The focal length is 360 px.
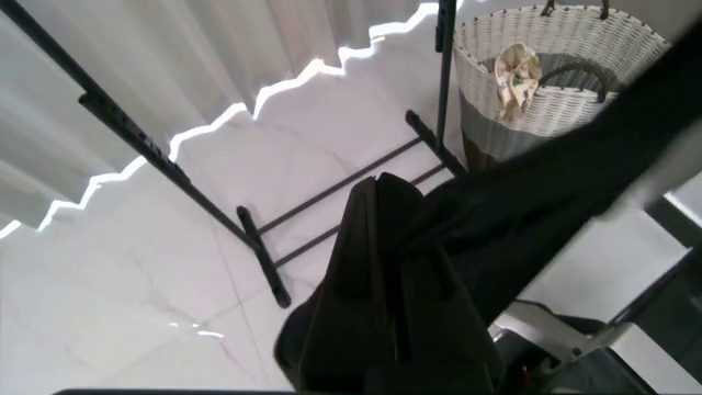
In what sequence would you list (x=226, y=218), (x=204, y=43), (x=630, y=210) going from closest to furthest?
1. (x=226, y=218)
2. (x=630, y=210)
3. (x=204, y=43)

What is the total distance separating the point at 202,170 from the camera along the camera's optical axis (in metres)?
1.38

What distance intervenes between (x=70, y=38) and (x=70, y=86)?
0.15m

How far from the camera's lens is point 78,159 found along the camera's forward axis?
4.216 ft

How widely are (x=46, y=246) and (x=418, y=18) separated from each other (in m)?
1.75

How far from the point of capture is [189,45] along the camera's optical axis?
1189 millimetres

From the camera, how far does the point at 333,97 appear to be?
146.2 cm

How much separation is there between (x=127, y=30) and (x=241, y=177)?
57.6 cm

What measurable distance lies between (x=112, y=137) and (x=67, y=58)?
0.88 m

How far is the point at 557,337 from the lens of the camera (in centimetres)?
72.4

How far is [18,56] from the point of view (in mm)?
959

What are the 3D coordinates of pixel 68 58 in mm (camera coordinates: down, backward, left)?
(-210, -522, 420)

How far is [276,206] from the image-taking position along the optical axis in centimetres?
125.9

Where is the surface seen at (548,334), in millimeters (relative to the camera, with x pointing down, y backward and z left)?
(278, -727, -410)

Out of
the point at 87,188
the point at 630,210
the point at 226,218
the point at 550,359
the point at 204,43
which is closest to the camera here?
the point at 550,359

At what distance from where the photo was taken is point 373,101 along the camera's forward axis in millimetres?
1427

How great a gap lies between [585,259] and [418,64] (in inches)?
37.75

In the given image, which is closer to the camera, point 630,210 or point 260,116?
point 630,210

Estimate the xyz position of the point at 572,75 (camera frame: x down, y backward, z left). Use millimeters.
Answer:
(-356, -1009, -636)

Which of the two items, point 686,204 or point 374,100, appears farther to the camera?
point 374,100

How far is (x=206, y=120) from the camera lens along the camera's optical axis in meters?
1.44

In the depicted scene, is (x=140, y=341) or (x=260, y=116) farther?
(x=260, y=116)

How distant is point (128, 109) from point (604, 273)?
160.7 centimetres
